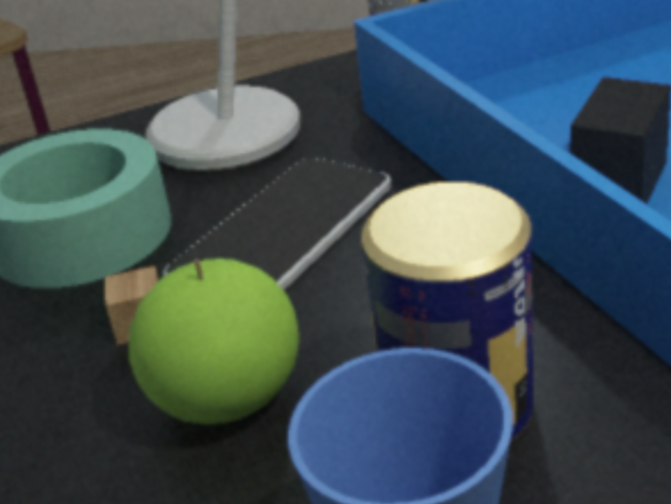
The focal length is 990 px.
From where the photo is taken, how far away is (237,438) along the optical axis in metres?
0.498

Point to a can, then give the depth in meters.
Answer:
(456,282), 0.404 meters

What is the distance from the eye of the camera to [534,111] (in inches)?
29.03

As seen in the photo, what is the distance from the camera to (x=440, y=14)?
75.1 centimetres

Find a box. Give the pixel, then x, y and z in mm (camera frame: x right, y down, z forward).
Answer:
(624, 134), at (172, -70, 576)

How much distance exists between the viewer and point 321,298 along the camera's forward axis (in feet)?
1.908

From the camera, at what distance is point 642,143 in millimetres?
573

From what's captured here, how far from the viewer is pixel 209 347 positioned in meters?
0.462

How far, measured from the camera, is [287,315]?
48.8 cm

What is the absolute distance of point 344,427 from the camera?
16.33 inches

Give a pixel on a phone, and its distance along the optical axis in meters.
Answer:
(291, 218), 0.642 meters
